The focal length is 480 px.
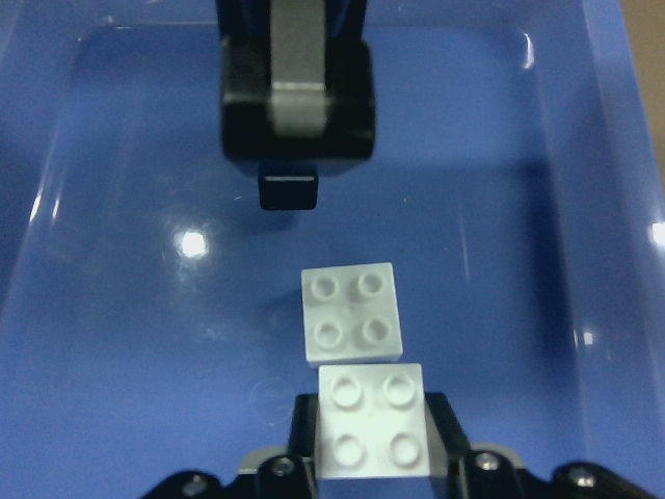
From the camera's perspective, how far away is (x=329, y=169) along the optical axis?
0.339 ft

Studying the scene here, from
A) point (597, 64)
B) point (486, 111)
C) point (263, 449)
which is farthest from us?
point (486, 111)

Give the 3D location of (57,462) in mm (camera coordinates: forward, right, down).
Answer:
(167, -96, 74)

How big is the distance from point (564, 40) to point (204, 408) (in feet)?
0.67

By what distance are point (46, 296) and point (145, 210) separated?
1.98 inches

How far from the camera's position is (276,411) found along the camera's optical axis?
171 millimetres

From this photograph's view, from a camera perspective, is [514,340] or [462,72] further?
[462,72]

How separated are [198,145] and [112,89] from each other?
0.172ft

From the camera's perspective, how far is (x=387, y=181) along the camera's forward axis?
20.0 centimetres

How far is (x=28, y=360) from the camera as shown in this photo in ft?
0.59

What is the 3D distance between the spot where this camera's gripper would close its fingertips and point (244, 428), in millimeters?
45

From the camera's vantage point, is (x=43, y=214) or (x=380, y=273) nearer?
(x=380, y=273)

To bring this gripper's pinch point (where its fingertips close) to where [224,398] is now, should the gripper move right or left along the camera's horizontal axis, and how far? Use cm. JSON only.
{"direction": "left", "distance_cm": 5.1}

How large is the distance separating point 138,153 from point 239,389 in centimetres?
11.1

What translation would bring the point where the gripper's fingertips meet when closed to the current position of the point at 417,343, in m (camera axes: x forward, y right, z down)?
(0.017, 0.018, -0.023)

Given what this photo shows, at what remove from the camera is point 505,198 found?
19.6cm

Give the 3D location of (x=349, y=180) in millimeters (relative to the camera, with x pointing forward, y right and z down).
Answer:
(201, 6, -29)

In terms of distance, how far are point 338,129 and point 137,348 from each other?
0.441 feet

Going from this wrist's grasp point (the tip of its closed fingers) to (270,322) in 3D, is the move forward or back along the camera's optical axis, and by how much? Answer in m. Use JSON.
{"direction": "forward", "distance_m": 0.022}

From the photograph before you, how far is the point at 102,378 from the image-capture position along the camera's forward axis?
177 mm

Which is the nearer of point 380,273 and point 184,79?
point 380,273

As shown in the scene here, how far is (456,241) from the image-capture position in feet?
0.62

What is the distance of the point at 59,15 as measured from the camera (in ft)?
0.73

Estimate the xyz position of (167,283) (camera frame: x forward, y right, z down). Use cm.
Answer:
(18.8, -6.5, 1.3)

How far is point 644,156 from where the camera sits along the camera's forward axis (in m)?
0.17

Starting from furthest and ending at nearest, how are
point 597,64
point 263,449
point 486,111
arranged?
point 486,111 > point 597,64 > point 263,449

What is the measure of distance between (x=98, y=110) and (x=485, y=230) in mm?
177
